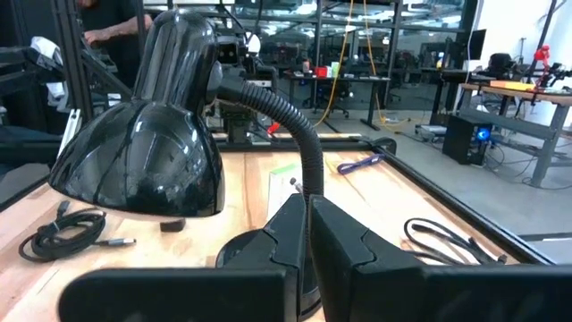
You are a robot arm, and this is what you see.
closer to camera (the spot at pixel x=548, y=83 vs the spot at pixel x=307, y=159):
spot at pixel x=307, y=159
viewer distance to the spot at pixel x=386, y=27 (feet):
14.6
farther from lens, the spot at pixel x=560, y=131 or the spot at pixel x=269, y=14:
spot at pixel x=269, y=14
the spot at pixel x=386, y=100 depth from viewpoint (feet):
15.5
